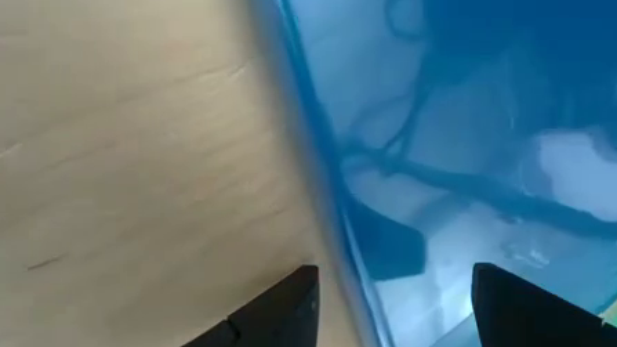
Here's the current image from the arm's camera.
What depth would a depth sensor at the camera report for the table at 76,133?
7.9cm.
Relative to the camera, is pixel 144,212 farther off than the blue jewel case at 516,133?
No.
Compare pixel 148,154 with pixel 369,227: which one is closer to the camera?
Pixel 148,154.
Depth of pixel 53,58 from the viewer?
7.5cm.
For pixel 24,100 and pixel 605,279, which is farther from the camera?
Pixel 605,279.
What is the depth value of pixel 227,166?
9.3cm.
